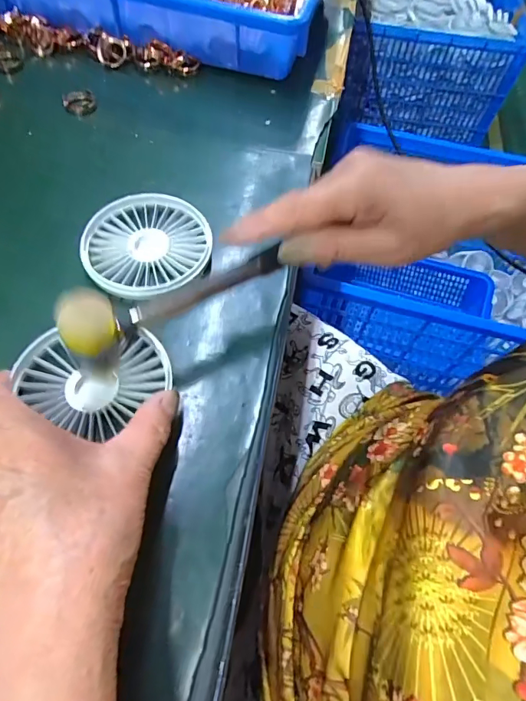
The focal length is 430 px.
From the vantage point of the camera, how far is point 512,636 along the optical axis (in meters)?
0.16

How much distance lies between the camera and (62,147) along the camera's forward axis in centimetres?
35.1

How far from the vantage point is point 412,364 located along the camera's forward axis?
896 mm

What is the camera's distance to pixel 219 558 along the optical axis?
229mm

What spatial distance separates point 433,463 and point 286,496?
22.0 cm

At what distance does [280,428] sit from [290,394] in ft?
0.12

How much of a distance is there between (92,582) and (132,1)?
0.45 m

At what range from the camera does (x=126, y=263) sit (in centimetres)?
29.1

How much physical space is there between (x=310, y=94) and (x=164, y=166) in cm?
17.4

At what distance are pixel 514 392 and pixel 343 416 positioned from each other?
0.23 metres

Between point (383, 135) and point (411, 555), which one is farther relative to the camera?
point (383, 135)

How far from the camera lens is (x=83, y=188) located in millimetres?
340

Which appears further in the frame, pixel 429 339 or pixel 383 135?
pixel 383 135

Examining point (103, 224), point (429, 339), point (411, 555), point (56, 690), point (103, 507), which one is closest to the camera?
point (56, 690)

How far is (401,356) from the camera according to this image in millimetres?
882

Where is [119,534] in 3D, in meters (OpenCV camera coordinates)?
(-0.057, 0.072, 0.179)

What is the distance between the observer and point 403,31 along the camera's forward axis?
3.554 feet

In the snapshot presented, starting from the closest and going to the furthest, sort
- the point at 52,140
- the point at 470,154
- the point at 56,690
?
1. the point at 56,690
2. the point at 52,140
3. the point at 470,154

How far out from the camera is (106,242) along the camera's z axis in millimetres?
300

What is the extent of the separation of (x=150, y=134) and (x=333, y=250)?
221mm

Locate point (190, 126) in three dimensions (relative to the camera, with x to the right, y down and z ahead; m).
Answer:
(-0.064, -0.199, 0.367)

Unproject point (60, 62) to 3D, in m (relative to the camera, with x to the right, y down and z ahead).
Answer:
(-0.199, -0.283, 0.400)

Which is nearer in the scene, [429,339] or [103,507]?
[103,507]
